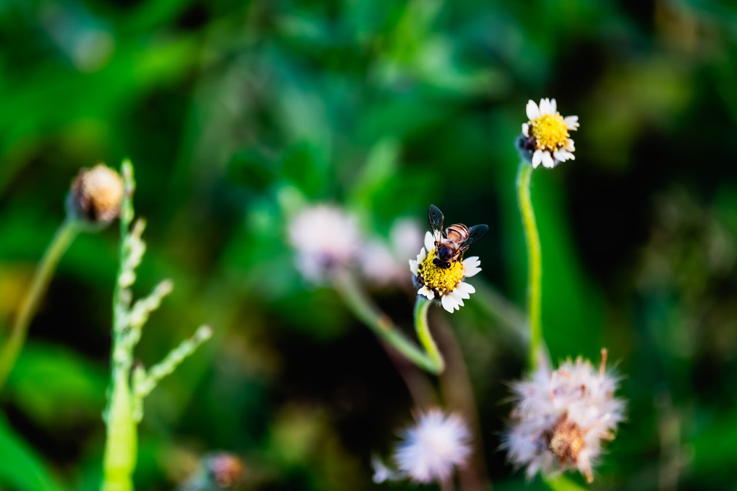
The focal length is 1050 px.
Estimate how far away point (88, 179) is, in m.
0.236
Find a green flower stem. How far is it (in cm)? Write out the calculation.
Location: (531, 263)
Opposite edges: (524, 162), (536, 366)
Apparent size = √((536 − 524)² + (366 − 162)²) = 204 px
Actual size ≈ 3.9 cm
Depth = focal length × actual size / apparent size = 1050 × 3.9 / 204 = 20.1 cm
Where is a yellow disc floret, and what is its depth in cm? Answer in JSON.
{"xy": [439, 274], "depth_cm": 18.3}
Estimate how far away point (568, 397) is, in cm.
20.2
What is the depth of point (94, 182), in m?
0.236
